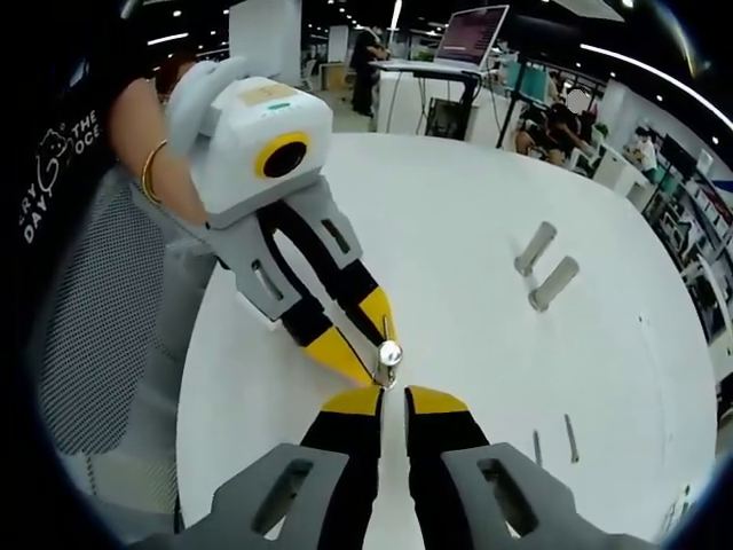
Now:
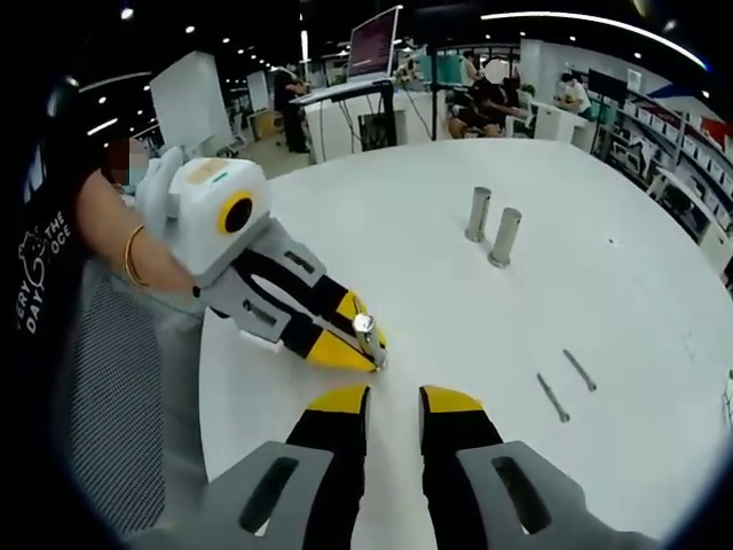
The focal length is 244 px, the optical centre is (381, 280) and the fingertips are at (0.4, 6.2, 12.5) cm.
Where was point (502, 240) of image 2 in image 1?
[550, 285]
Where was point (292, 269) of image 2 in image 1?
[325, 241]
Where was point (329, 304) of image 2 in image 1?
[353, 295]
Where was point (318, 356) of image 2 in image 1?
[317, 352]
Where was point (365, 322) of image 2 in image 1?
[393, 353]
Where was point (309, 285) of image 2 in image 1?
[338, 266]
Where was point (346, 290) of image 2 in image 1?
[376, 285]
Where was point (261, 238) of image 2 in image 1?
[301, 194]
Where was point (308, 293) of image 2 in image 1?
[334, 275]
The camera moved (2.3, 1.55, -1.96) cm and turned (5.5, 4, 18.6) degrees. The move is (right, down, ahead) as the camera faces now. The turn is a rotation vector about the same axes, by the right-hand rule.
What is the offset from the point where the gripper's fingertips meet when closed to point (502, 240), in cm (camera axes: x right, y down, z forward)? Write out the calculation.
In image 1: (550, 285)
Lens distortion: too large to triangulate
Estimated depth ≈ 22.6 cm
Right of the camera ≈ 12.3 cm
Down from the camera ≈ -4.0 cm
From the fingertips = (right, down, depth) - fingertips = (12.3, -4.0, 22.6) - (0.4, 6.2, 12.5) = (11.9, -10.2, 10.1) cm
Is that point where the fingertips would close? no
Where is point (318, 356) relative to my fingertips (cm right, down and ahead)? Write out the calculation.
In image 1: (317, 352)
Lens distortion: small
Corrected for the turn = (317, 352) rotated by (-5.5, -4, -18.6) degrees = (328, 400)
Disparity in y = 400 - 356 = 44 px
Pixels from centre = 400 - 280 = 120 px
Depth = (focal length * move down - pixels from centre * move ahead) / disparity = (244 * 1.55 - 120 * (-1.96)) / 44 = (378.2 - (-235.2)) / 44 = 613.4 / 44 = 13.9 cm
Right of the camera ≈ -3.8 cm
Down from the camera ≈ 4.7 cm
From the fingertips = (right, down, depth) - fingertips = (-3.8, 4.7, 13.9) - (0.4, 6.2, 12.5) = (-4.2, -1.5, 1.4) cm
Is that point where the fingertips would close? maybe
